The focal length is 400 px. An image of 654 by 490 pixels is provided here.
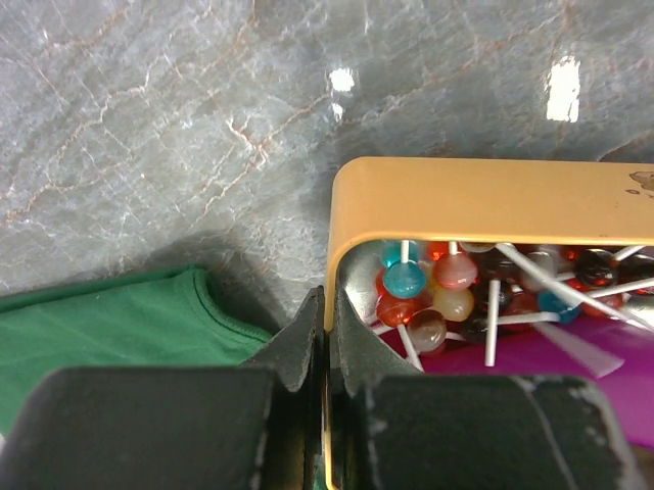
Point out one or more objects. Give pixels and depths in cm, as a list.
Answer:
- green cloth [113, 317]: 18.7 cm
- desk [154, 123]: 16.5 cm
- metal tin [480, 199]: 11.6 cm

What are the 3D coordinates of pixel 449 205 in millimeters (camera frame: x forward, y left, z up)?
(113, -33, 12)

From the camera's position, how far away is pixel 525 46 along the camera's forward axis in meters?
0.133

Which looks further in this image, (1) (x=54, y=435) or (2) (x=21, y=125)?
(2) (x=21, y=125)

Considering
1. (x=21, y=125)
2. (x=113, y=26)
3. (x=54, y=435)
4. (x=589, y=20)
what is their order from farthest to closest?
(x=21, y=125) > (x=113, y=26) > (x=589, y=20) > (x=54, y=435)

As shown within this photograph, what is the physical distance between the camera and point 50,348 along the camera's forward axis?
0.218 m

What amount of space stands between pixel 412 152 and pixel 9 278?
0.745ft

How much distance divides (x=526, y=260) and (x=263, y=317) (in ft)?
0.415

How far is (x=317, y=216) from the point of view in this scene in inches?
6.87

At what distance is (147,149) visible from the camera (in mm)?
171

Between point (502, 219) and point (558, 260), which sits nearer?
point (502, 219)

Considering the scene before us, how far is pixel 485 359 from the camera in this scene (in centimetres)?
16.0

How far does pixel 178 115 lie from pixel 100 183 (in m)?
0.054

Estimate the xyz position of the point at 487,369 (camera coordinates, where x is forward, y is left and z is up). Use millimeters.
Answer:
(157, -61, -48)

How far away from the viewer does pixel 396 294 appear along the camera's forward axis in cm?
15.6

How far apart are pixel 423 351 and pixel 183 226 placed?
122 millimetres

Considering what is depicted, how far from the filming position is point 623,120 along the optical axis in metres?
0.139

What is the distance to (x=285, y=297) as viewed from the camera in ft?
0.649
